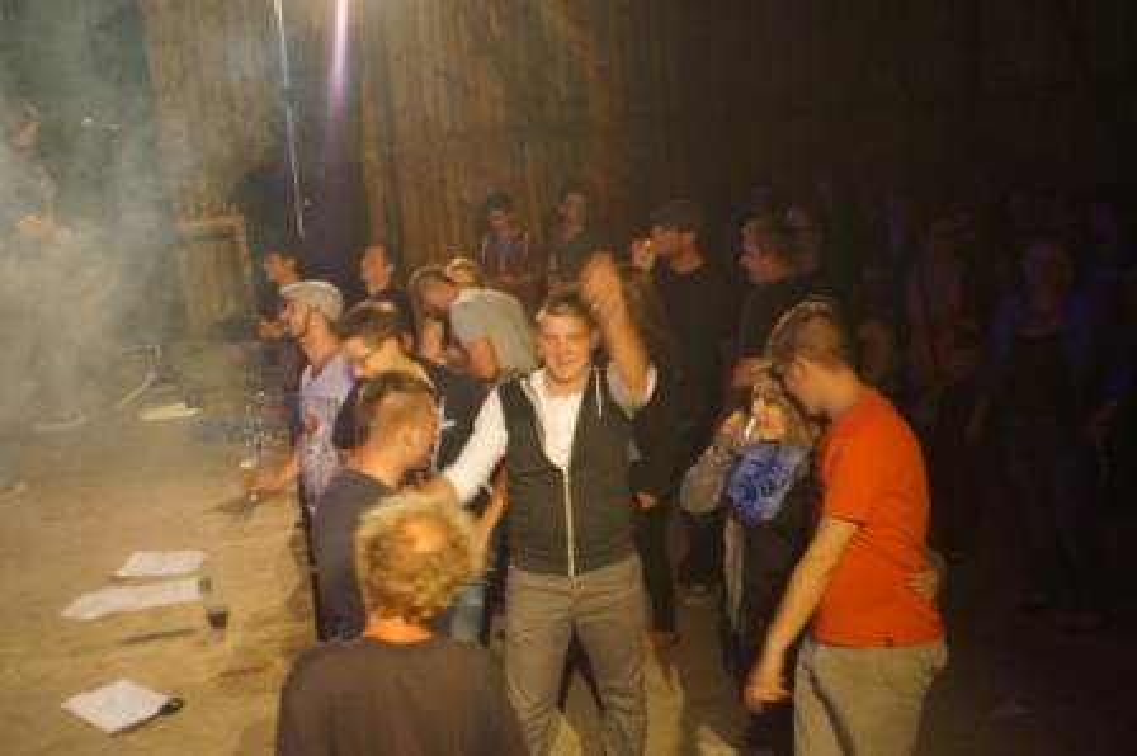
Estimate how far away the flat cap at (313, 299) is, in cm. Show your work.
Edges: (279, 288), (341, 316)
Real size ≈ 24.6 cm
Size in the image = √((341 − 279)² + (316 − 288)²) = 68 px
Focal length ≈ 1330 px
Distance = focal length × real size ÷ size in the image = 1330 × 24.6 ÷ 68 = 481.1 cm
